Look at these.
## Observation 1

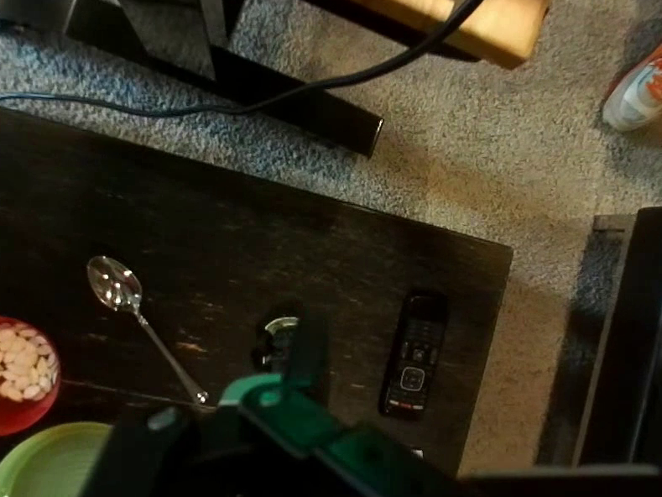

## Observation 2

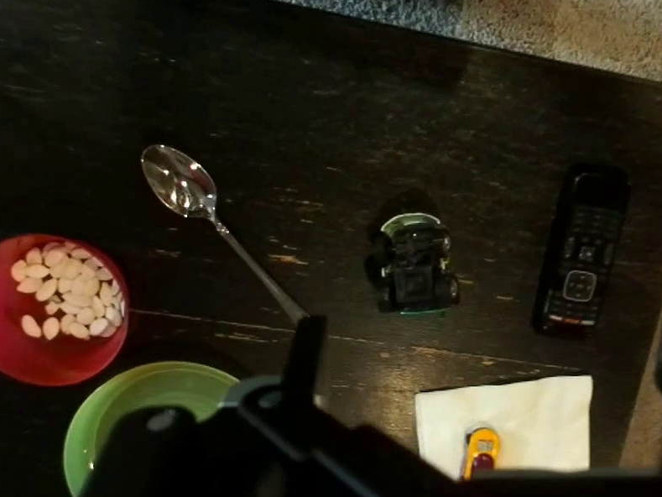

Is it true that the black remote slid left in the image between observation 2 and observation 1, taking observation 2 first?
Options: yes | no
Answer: yes
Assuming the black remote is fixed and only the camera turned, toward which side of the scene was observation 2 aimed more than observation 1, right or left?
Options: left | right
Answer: left
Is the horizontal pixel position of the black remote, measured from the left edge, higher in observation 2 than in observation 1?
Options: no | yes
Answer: yes
